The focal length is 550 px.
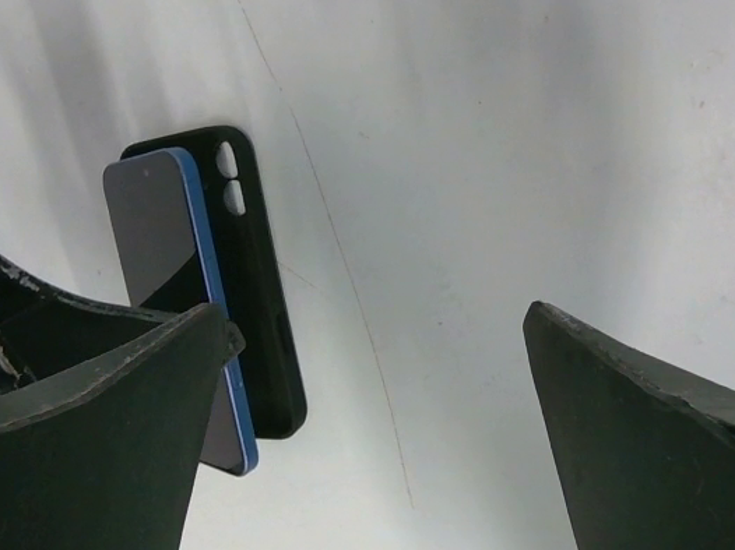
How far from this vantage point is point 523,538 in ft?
0.769

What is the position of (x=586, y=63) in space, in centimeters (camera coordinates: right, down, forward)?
(7.3, -7.0, 17.6)

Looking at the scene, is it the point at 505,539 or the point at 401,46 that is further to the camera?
the point at 505,539

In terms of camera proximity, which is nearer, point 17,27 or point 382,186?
point 382,186

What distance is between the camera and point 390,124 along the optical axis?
0.695ft

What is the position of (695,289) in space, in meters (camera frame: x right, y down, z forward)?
(0.110, 0.005, 0.180)

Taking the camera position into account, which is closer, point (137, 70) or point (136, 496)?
point (136, 496)

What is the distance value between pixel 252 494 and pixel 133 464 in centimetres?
22.2

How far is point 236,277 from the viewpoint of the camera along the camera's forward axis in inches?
10.08

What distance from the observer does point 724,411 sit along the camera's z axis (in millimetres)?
75

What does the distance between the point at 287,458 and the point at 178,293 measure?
10.2cm

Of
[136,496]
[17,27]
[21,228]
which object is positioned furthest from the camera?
[21,228]

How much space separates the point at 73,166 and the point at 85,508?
0.263 metres

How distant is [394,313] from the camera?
0.233m

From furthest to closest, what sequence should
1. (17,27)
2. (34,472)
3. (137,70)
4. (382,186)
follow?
(17,27)
(137,70)
(382,186)
(34,472)

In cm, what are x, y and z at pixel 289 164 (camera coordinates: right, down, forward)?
(-3.4, -4.8, 23.6)

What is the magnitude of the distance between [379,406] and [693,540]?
0.598ft

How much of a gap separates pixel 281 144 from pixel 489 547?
20.0cm

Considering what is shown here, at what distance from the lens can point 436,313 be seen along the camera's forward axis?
224 millimetres

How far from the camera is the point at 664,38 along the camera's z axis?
16.5 centimetres

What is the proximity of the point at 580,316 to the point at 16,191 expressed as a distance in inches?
12.59

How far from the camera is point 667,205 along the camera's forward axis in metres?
0.177

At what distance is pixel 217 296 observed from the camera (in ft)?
0.792
